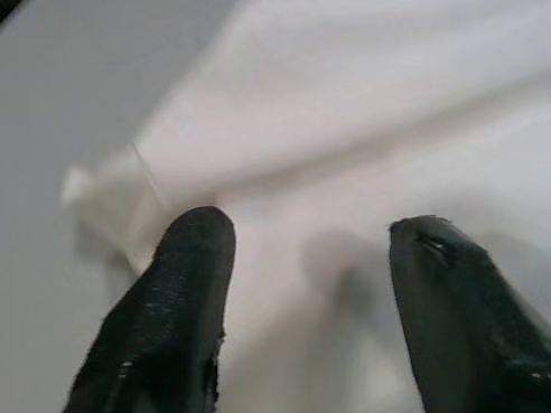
**Question:** So how far is point (175, 345) from point (403, 233)? Give it in cm.
**Answer:** Approx. 5.5 centimetres.

**Question:** How far away does point (187, 253) sit from the point where this was shot? Give it in cm.
**Answer:** Approx. 7.8 centimetres.

**Question:** distance camera point (175, 345)
Give it in cm.
**Answer:** Approx. 6.1 centimetres.

**Question:** Can you tell if point (403, 233) is closer to the camera than point (188, 289)?
**Answer:** No.

**Question:** How far does point (488, 274) lie from the point of view of this shot? Give it in cm.
**Answer:** Approx. 7.2 centimetres.

